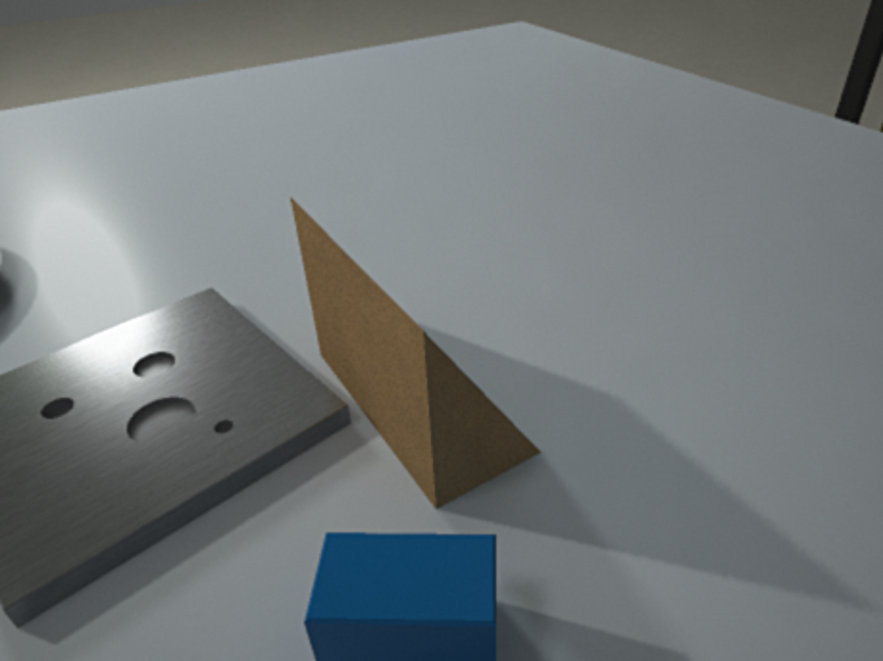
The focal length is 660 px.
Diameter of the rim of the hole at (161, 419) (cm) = 3
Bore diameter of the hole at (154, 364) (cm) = 2
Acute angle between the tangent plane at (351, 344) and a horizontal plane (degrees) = 90
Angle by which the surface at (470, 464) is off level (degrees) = 90
